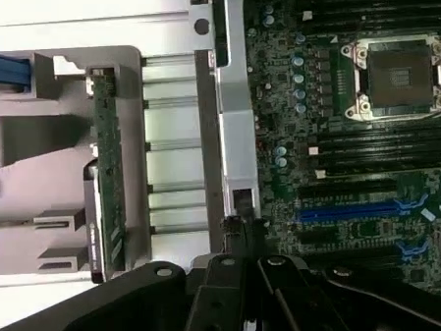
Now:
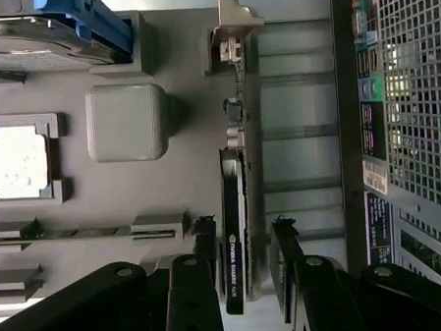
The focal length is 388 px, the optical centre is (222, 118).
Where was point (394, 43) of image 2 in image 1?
hidden
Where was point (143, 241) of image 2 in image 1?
[44, 229]
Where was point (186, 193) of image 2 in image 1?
[84, 193]
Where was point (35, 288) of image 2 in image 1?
out of view
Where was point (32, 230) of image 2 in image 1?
out of view
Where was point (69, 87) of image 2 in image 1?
out of view
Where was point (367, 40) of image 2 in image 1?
hidden
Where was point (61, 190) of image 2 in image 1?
out of view
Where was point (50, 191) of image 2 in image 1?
out of view
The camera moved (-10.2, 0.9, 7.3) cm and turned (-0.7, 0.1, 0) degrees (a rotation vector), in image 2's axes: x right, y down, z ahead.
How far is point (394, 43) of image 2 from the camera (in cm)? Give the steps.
Match in image 1: hidden, so can't triangulate
Depth by eye ≈ 21.8 cm
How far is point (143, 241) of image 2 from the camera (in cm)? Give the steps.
Match in image 1: (44, 229)
Lens distortion: small
With the camera's turn undone = (44, 229) rotated by (0.7, -0.1, 0) degrees = (44, 224)
Shift in x = 44 − 143 = -99 px
Pixels from centre = 44 − 222 = -178 px
Depth = (focal length × move right − pixels from centre × move ahead) ÷ shift = (388 × (-10.2) − (-178) × 7.3) ÷ (-99) = (-3957.6 − (-1299.4)) ÷ (-99) = -2658.2 ÷ (-99) = 26.9 cm
